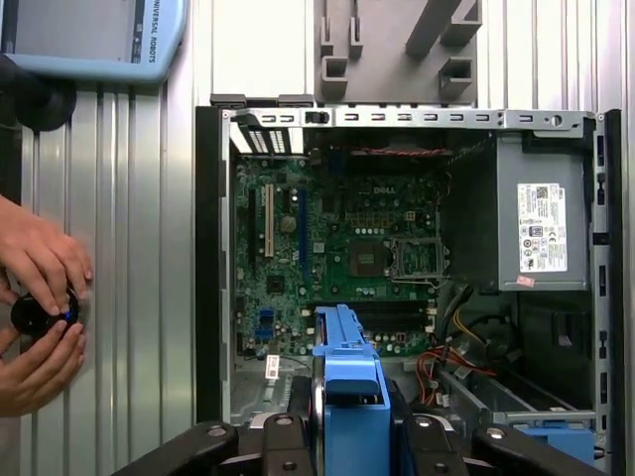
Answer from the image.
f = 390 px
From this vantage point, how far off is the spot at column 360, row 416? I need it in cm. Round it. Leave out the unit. 13
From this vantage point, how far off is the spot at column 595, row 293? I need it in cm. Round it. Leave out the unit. 33
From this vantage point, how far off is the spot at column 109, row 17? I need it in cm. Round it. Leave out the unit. 46
